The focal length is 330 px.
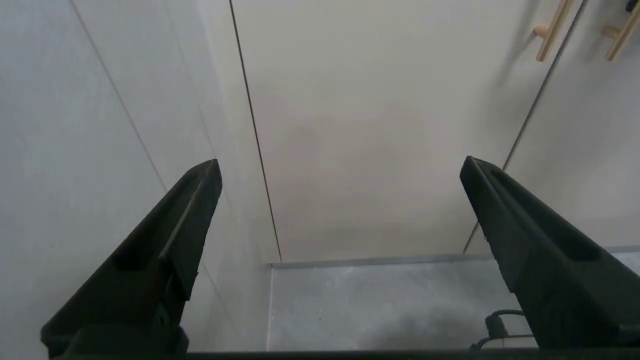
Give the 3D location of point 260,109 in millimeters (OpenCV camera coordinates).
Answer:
(-81, -103, 455)

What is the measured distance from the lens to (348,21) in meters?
0.374

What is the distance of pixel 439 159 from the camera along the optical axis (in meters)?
0.525

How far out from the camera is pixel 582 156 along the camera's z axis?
0.532 metres

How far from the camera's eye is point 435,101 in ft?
1.476

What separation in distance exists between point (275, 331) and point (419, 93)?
0.553m

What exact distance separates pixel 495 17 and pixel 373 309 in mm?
596

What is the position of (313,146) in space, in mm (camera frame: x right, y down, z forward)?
(-7, -56, 495)

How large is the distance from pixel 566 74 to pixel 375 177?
0.973ft

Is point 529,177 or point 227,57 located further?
point 529,177

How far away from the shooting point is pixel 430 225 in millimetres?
648

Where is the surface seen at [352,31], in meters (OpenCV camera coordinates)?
(0.040, -0.178, 0.380)

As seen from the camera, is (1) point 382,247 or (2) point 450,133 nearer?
(2) point 450,133

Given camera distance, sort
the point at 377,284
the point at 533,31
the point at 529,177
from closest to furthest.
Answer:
the point at 533,31 < the point at 529,177 < the point at 377,284

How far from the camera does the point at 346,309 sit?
724 mm

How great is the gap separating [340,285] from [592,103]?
576 millimetres

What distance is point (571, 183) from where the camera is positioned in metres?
0.582

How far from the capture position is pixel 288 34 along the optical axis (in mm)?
385

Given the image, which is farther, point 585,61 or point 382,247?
point 382,247

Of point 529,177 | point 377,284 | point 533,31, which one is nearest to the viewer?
point 533,31

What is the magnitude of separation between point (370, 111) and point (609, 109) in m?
0.350

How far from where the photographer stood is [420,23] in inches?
14.86

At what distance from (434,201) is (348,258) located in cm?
24.0
